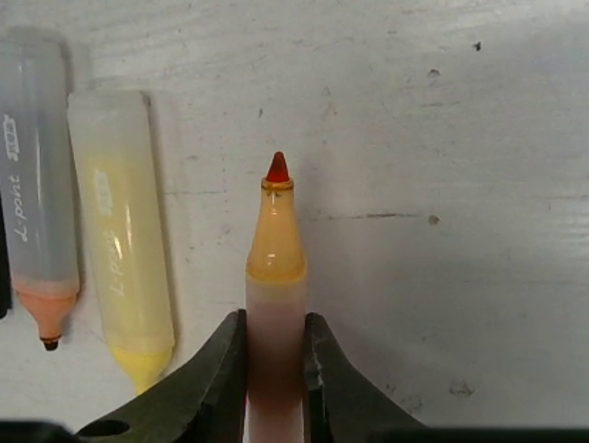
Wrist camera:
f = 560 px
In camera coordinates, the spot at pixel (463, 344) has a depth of 14.4cm.
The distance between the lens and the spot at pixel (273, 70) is 14.4cm.
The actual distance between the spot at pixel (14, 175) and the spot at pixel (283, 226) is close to 9.2cm.
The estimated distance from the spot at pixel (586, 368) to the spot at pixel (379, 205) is 6.6cm.
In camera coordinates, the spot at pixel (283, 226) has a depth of 12.8cm.
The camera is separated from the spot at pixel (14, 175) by 16.8cm.
